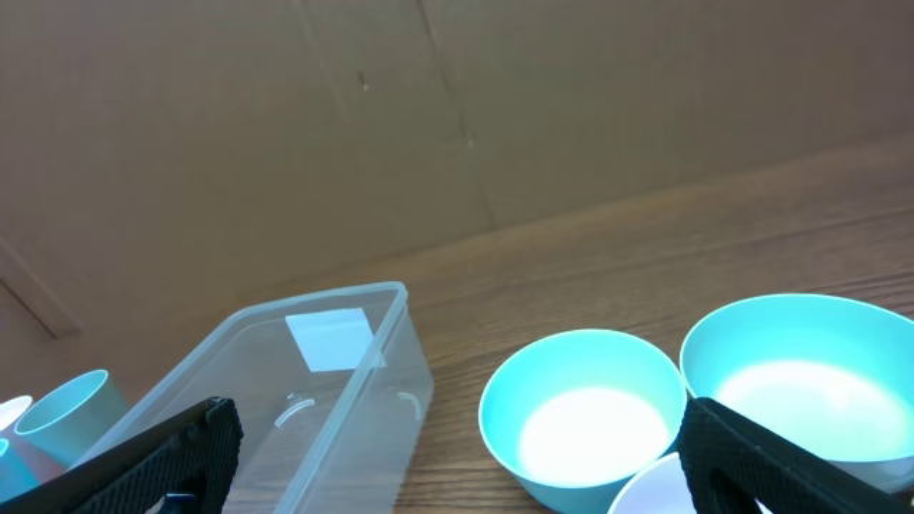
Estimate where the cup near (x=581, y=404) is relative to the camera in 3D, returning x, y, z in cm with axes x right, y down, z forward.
[9.0, 10.4, 32.2]
